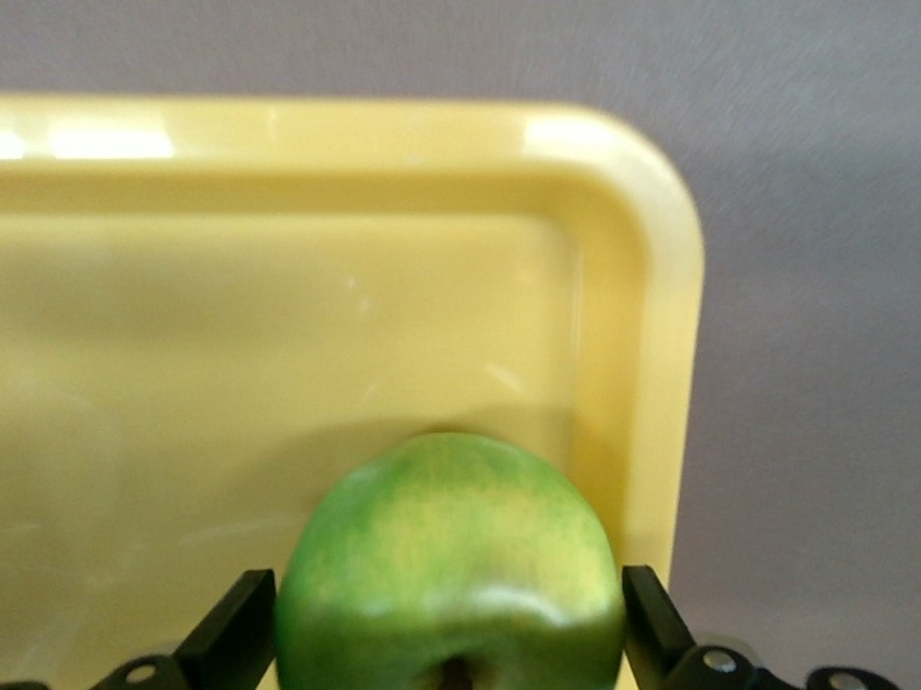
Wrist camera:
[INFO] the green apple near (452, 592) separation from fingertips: 5.6 cm
